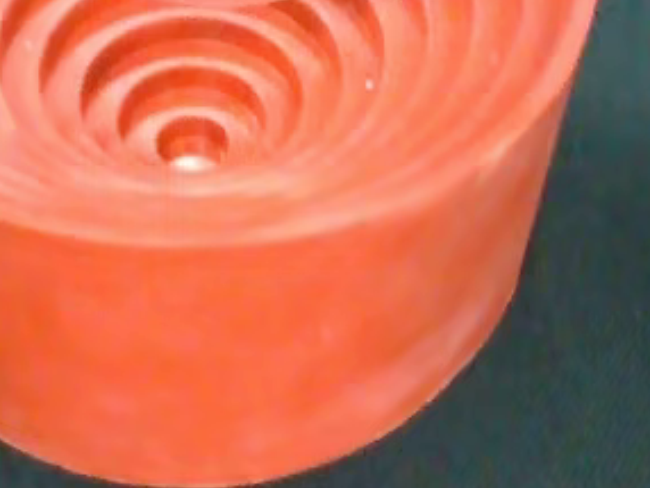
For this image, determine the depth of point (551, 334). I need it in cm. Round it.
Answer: 19 centimeters
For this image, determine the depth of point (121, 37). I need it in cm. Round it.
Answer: 18 centimeters
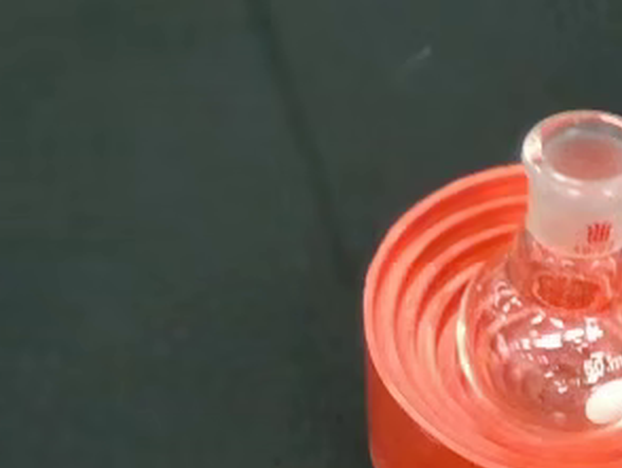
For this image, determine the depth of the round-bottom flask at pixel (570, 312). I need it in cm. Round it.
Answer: 28 centimeters
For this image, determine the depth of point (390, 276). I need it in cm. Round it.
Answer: 31 centimeters
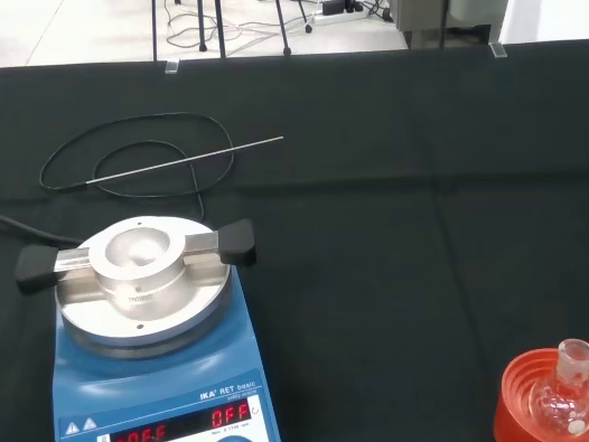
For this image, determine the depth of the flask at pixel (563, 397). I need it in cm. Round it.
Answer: 50 centimeters
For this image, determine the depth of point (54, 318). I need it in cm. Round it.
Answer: 67 centimeters
